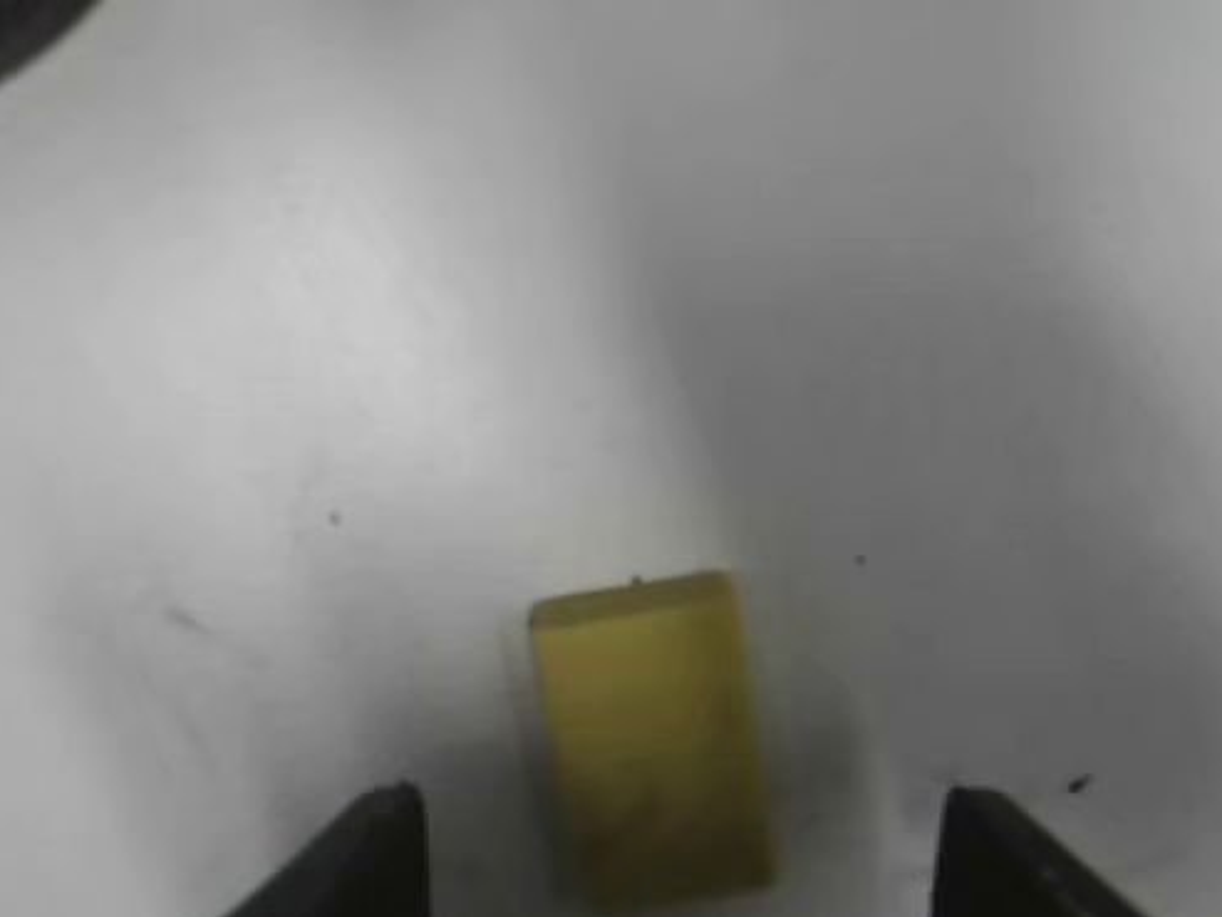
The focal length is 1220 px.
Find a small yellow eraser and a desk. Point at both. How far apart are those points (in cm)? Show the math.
Small yellow eraser: pixel (648, 734), depth ≈ 13.3 cm
Desk: pixel (1099, 372), depth ≈ 13.9 cm
Offset in the image plane ≈ 6.5 cm
Depth offset = 13.9 − 13.3 = 0.6 cm
Distance = √(offset in the image plane² + depth offset²) = √(6.5² + 0.6²) = 6.5 cm
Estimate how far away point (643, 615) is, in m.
0.132
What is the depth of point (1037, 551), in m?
0.143
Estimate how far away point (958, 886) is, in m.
0.110
